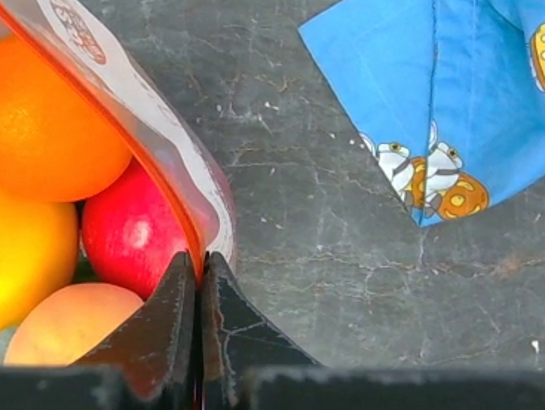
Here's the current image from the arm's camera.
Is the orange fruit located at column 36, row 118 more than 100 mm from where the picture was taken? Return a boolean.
true
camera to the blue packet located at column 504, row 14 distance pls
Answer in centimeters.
39.0 cm
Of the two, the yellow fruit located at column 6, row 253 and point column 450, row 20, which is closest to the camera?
the yellow fruit located at column 6, row 253
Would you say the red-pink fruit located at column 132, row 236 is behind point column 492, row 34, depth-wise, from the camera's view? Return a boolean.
false
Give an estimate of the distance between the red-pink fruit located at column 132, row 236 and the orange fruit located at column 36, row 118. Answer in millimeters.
72 mm
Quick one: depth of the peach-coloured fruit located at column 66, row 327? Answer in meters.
0.241 m
